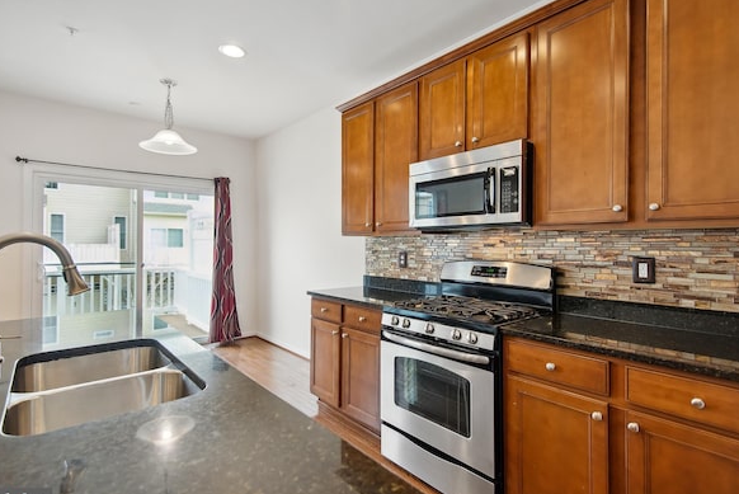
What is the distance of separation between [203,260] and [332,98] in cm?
280

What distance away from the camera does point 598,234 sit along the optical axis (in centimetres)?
202

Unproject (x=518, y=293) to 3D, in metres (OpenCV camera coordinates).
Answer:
(0.86, 0.27, 2.27)

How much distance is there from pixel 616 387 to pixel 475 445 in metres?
0.69

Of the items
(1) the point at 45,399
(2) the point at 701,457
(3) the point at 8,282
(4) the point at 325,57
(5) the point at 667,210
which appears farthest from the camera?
(3) the point at 8,282

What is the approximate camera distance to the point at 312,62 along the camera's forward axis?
3.00 meters

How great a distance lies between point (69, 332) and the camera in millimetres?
1638

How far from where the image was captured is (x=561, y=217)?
190cm

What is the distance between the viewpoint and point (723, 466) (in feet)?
4.02

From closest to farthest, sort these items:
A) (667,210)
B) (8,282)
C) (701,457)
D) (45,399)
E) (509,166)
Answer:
(45,399) → (701,457) → (667,210) → (509,166) → (8,282)

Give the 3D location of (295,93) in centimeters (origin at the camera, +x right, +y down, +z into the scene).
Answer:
(-69, -142, 363)

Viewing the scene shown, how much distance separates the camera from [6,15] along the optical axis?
7.86 feet

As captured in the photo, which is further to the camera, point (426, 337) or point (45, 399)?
point (426, 337)

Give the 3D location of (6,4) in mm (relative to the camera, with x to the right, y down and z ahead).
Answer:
(-2108, -1411, 2287)

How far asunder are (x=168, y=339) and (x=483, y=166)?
1717mm

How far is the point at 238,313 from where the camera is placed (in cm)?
509

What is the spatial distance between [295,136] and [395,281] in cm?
231

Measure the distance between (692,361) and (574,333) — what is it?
421 millimetres

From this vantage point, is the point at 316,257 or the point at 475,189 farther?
the point at 316,257

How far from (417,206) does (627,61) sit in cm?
128

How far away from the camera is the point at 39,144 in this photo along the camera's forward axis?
3.75 m

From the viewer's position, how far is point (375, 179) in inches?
114
